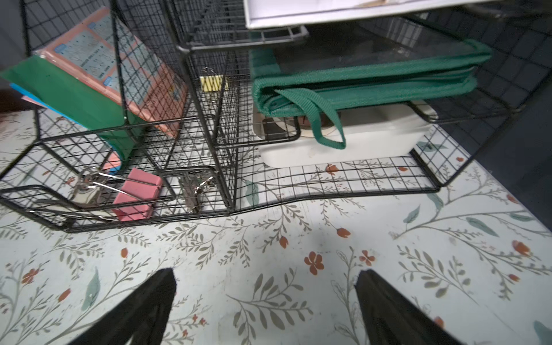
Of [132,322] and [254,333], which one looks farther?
[254,333]

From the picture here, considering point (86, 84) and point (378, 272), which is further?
point (86, 84)

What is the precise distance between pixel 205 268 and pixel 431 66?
231 millimetres

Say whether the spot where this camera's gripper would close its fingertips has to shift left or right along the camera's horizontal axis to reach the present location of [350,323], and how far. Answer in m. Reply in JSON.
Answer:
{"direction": "right", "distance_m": 0.061}

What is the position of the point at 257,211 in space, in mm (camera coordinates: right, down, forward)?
(-10, 42, 206)

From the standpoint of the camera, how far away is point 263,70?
5.54 inches

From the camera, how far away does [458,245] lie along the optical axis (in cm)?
17.2

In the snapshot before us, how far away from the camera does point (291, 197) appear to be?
8.37 inches

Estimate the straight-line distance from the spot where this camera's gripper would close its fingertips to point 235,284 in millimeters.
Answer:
86

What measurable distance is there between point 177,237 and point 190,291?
0.169 feet

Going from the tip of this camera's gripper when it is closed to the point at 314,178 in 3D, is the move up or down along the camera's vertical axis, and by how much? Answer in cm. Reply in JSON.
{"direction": "up", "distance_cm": 4.0}

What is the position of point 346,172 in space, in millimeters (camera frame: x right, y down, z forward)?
(93, 4, 228)

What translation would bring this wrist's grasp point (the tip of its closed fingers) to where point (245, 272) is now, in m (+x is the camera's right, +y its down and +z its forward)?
(-0.020, 0.034, 0.075)

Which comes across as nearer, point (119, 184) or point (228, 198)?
point (228, 198)

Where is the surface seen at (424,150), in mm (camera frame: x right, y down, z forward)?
(196, -22, 241)

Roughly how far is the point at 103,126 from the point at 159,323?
217 millimetres

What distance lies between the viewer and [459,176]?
0.710 ft

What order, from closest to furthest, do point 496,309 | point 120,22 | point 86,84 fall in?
1. point 496,309
2. point 86,84
3. point 120,22

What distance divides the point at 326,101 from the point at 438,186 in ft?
0.552

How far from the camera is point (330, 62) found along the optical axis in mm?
143

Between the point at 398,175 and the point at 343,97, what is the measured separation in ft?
0.435

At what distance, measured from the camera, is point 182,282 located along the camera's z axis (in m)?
0.169

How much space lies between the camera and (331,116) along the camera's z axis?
0.468 feet

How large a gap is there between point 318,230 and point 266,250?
2.12 inches

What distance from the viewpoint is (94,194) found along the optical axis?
21.5 centimetres

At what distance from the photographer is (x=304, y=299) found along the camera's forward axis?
6.09 inches

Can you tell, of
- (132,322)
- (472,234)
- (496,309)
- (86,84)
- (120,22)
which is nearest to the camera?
(132,322)
